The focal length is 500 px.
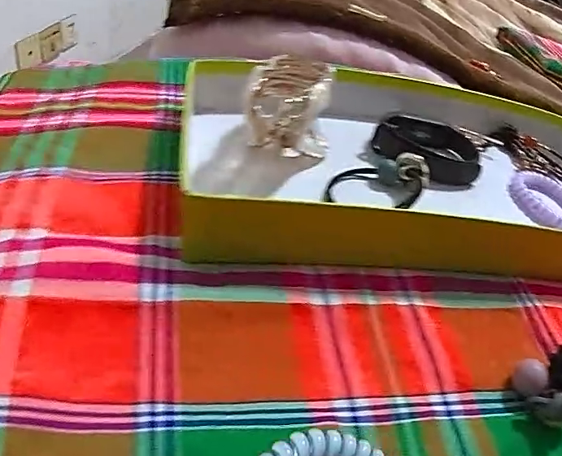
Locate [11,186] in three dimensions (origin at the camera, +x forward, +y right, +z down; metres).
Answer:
(0.224, -0.132, -0.027)

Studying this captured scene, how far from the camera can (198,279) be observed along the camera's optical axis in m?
0.192

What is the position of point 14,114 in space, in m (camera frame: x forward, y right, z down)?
(0.287, -0.167, -0.083)

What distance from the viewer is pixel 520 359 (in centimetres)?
18.6

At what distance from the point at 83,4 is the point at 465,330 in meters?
1.355

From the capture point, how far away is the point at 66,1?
1130 millimetres

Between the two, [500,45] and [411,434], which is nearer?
[411,434]

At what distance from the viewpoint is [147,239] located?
0.207m

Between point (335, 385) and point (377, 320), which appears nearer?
point (335, 385)

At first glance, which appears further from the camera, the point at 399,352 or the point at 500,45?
the point at 500,45

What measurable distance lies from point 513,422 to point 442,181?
0.482 ft

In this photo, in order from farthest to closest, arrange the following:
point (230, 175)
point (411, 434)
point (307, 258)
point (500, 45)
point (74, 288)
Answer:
point (500, 45) > point (230, 175) > point (307, 258) > point (74, 288) > point (411, 434)

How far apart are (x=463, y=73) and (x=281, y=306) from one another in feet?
1.471

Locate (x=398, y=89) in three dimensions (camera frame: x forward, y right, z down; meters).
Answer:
(0.321, 0.077, -0.096)

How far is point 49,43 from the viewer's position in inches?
44.05

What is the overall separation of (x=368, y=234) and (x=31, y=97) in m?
0.246

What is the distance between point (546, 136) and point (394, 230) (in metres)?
0.224

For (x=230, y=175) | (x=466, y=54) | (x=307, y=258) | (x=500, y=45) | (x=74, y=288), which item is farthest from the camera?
(x=500, y=45)

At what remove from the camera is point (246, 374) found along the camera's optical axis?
0.163 meters

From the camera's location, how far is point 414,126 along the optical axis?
299 millimetres

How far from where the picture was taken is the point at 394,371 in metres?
0.173

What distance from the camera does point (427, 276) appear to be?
214 mm

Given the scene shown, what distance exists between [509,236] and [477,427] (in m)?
0.088
